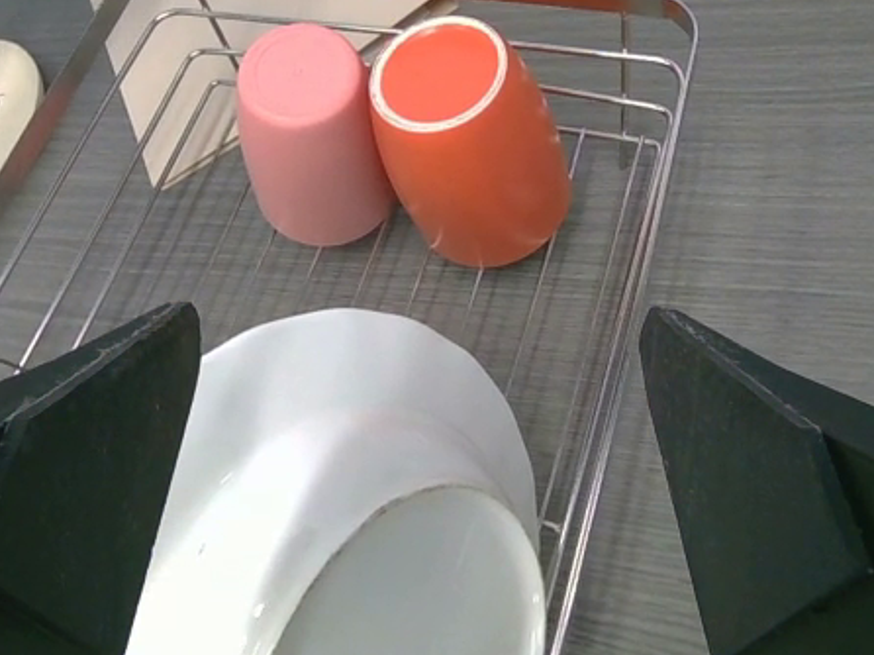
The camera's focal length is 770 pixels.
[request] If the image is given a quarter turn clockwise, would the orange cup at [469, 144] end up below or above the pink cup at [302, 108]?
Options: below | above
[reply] below
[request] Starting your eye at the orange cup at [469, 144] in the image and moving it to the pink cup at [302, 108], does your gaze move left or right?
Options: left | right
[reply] left
